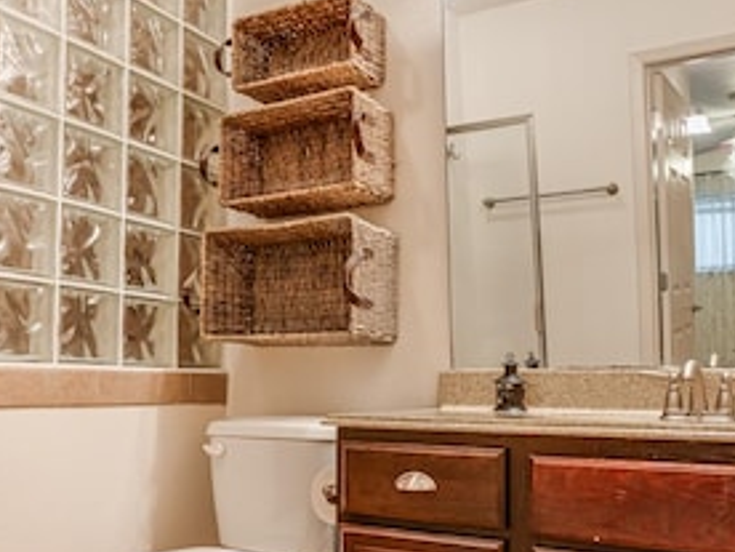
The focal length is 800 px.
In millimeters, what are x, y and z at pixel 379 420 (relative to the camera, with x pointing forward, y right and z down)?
(1574, 24, 293)

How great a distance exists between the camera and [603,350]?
186cm

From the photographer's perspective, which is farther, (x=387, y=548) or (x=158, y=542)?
(x=158, y=542)

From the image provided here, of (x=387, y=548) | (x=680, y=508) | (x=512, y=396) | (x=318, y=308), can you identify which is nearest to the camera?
(x=680, y=508)

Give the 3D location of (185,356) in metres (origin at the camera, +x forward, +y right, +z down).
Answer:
(2.37, -0.54, 0.25)

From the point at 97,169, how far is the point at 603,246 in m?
1.31

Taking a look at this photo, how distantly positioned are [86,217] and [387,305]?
2.66 feet

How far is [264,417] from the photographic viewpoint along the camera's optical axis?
7.53 ft

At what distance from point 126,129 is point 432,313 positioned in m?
0.96

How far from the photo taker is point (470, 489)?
143cm

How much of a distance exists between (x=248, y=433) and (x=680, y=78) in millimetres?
1314

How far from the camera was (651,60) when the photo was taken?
1.90 metres

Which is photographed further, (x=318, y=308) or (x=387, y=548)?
(x=318, y=308)

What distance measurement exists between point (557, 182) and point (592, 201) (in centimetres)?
10

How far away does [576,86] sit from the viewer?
1992 millimetres

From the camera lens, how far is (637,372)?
1801 mm

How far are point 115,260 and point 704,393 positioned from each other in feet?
4.92

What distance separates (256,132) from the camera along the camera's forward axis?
2.39m

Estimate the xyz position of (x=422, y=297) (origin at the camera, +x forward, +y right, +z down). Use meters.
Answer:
(2.16, 0.15, 0.07)

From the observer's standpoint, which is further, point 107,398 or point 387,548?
point 107,398

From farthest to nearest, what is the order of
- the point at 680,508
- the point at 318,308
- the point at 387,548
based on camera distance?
the point at 318,308
the point at 387,548
the point at 680,508

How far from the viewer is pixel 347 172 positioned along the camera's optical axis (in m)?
2.22

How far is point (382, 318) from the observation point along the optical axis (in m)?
2.12
